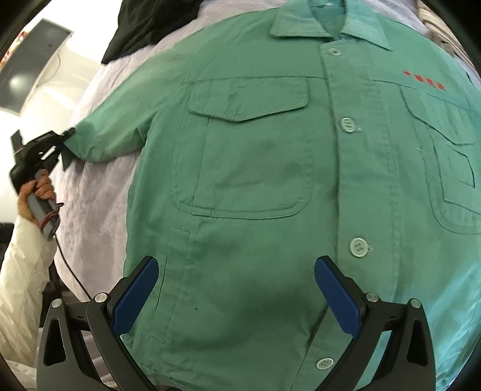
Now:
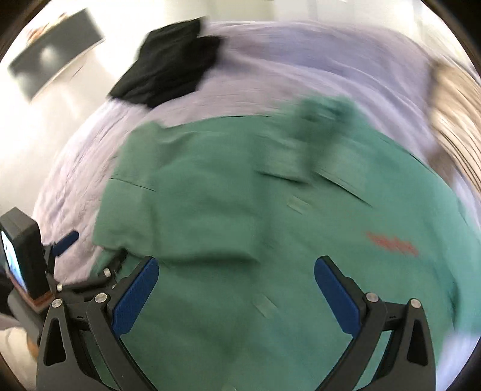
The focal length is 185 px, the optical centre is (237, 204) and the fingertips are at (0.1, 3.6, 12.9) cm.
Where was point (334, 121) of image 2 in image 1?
[337, 5]
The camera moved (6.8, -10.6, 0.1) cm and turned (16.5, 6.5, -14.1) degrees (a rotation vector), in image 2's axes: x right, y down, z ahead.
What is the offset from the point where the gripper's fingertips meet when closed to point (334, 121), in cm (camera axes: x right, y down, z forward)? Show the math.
Match in image 1: (337, 5)
Lens distortion: too large to triangulate
Depth by eye ≈ 22.5 cm
Right of the camera ≈ 14.2 cm
Down from the camera ≈ -12.1 cm
From the fingertips = (right, down, depth) − fingertips = (14.2, -12.1, 22.5) − (0.1, 3.6, 12.9) = (14.1, -15.7, 9.6) cm
Between the fingers? no
